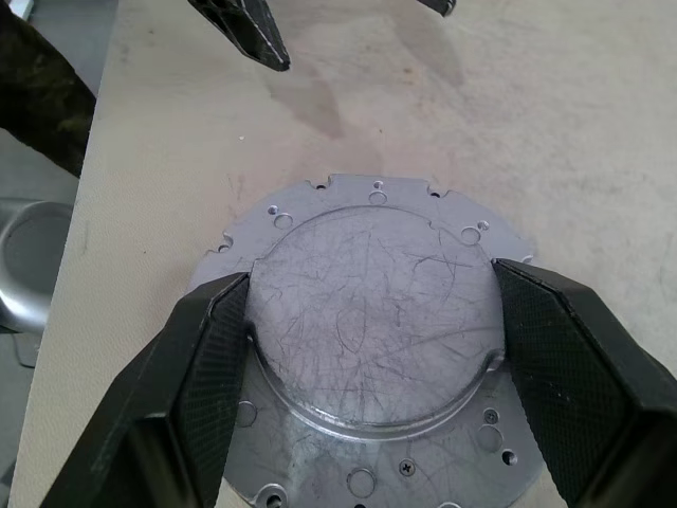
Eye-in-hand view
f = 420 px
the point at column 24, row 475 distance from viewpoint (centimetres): 11
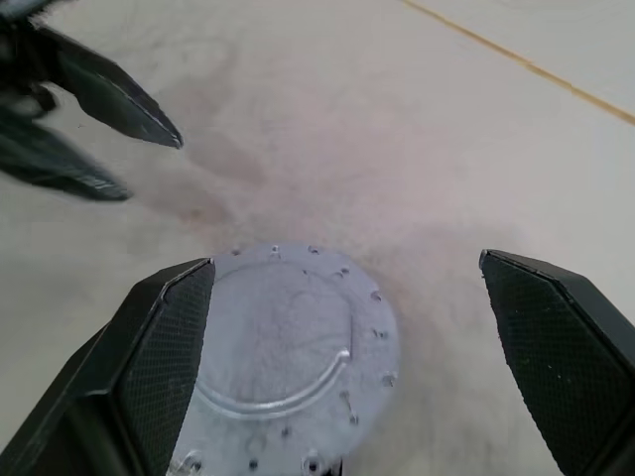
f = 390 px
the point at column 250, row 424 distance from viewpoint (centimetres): 13
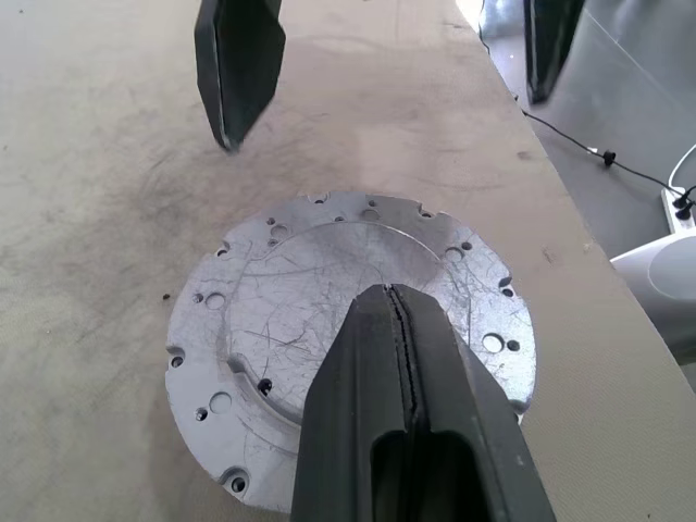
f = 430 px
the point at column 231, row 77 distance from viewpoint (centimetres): 11
